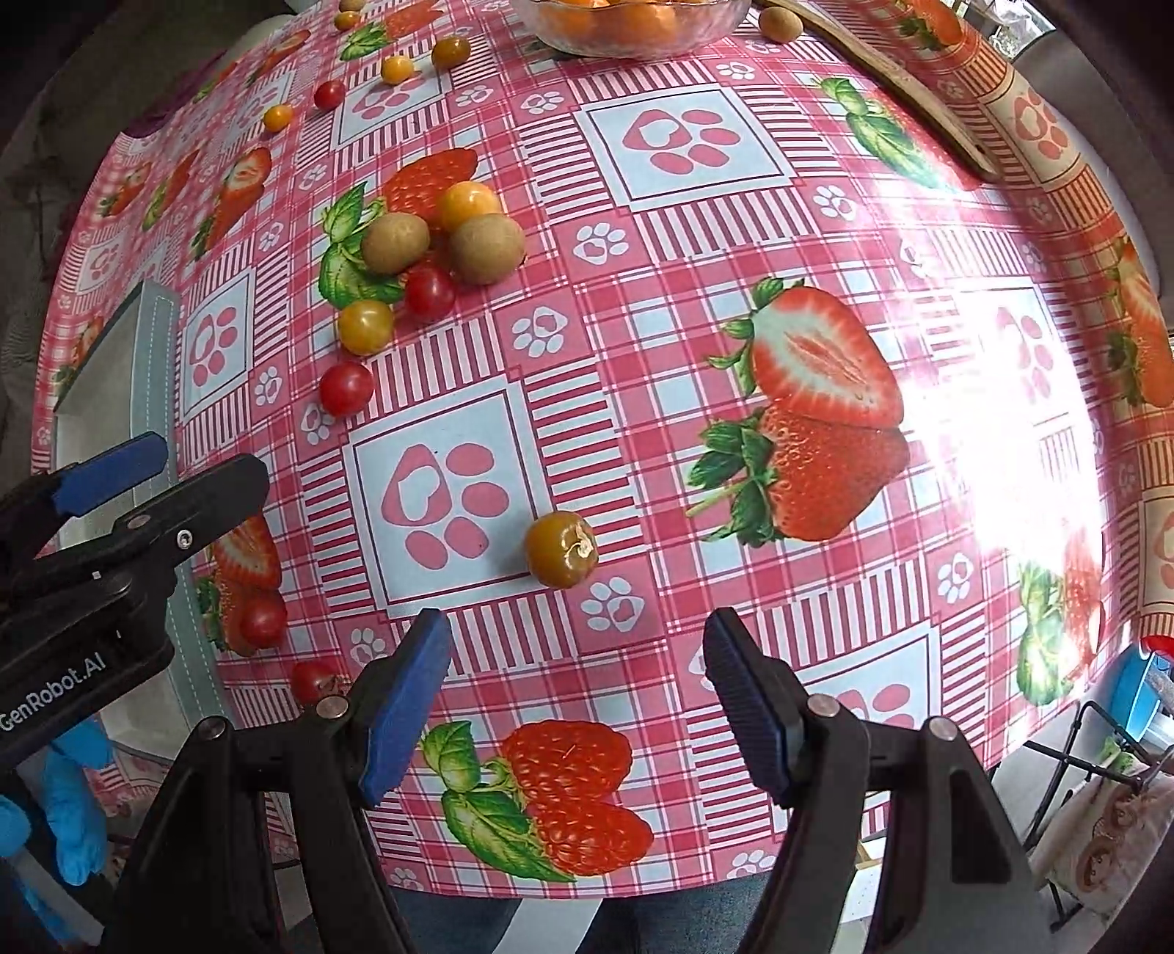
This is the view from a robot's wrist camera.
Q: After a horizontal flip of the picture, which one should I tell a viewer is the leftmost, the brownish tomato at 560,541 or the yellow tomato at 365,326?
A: the brownish tomato
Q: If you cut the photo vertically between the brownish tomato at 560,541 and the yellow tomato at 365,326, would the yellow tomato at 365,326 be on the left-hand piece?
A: yes
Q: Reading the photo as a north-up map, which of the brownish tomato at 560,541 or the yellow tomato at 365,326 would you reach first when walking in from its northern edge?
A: the yellow tomato
